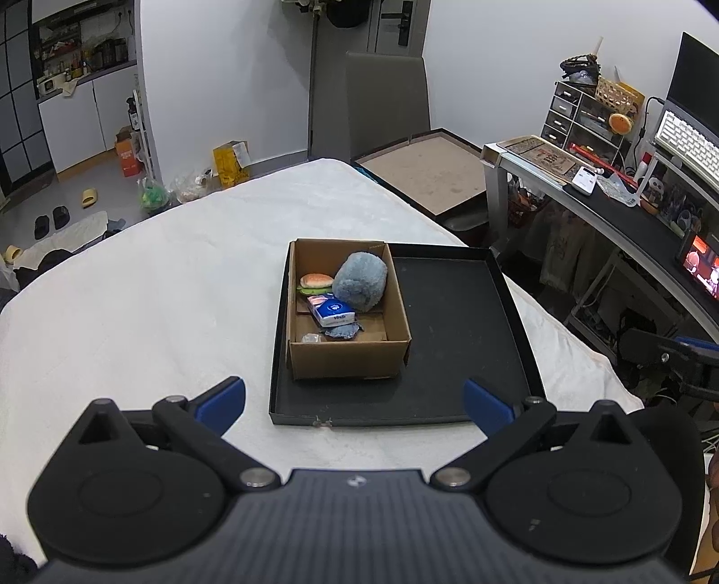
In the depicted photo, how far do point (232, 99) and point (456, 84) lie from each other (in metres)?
1.127

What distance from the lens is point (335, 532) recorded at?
0.045 metres

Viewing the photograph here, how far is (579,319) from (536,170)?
21.89 inches

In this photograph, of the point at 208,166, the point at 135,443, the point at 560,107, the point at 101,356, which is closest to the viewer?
the point at 135,443

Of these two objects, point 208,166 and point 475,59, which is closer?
point 475,59

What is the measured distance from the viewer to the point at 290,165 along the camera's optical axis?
190.1 centimetres

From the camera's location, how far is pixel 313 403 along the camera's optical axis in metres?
0.453

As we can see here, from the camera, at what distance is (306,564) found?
3.8 cm

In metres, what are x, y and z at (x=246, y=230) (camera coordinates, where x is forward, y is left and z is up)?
(0.716, 0.243, 0.152)

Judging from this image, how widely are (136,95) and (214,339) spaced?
1696mm

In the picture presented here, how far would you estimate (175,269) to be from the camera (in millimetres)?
619

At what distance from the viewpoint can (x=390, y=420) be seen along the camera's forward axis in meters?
0.422

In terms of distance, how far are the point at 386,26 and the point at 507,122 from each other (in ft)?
2.315

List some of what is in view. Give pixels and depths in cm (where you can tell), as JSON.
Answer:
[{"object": "black rectangular tray", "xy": [454, 359], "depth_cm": 52.3}, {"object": "small screen", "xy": [701, 269]}, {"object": "cardboard box", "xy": [348, 359], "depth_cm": 43.3}, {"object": "worktop", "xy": [134, 314], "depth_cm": 53.0}]

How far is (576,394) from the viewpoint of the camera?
0.477m

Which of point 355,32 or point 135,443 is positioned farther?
point 355,32

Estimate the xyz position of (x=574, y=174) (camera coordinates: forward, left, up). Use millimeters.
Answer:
(575, -477, 269)

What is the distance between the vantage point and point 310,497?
5.3 centimetres
